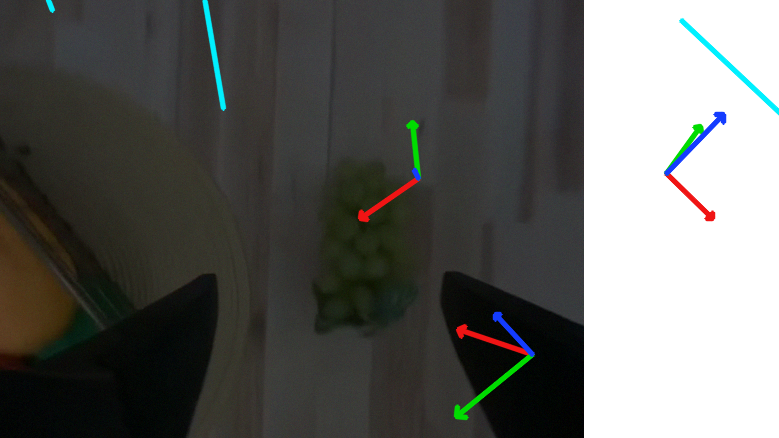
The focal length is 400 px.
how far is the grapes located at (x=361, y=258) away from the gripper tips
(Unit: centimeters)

Approx. 20.7 centimeters.

